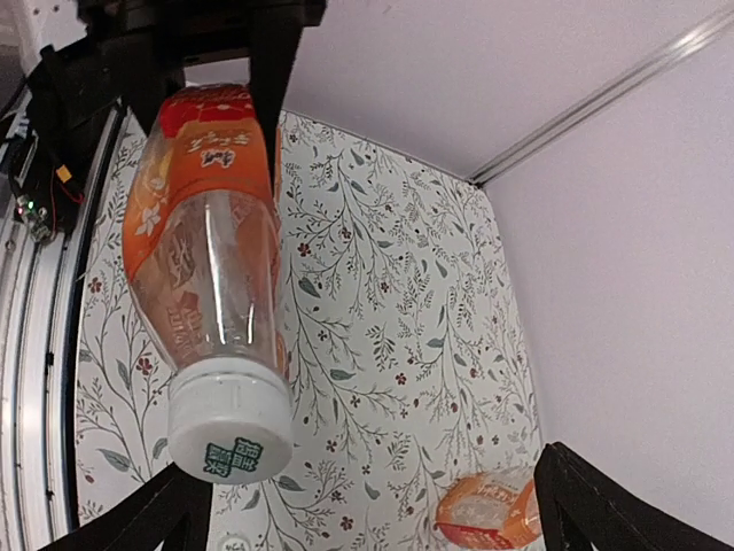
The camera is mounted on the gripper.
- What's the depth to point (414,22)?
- ~0.485 meters
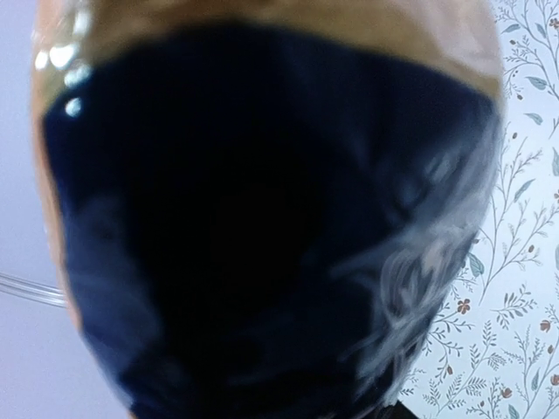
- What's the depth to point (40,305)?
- ~0.482 meters
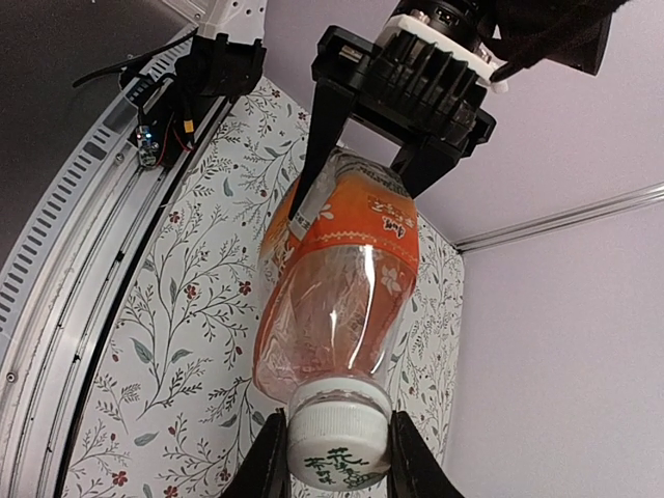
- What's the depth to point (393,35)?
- ~0.129 meters
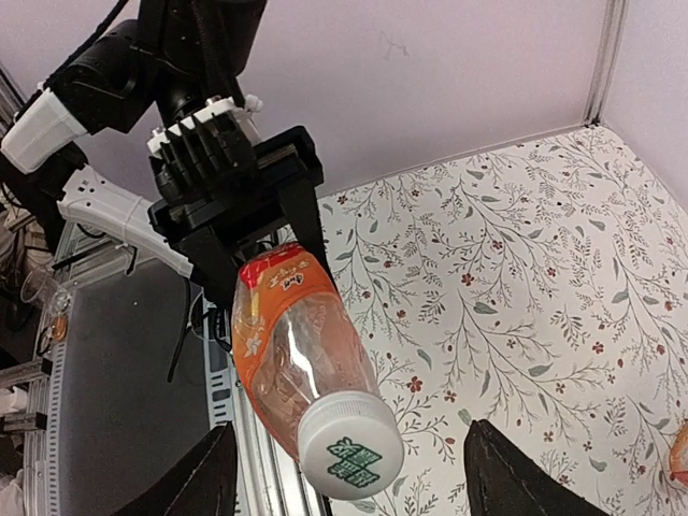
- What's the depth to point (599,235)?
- ~0.475 meters
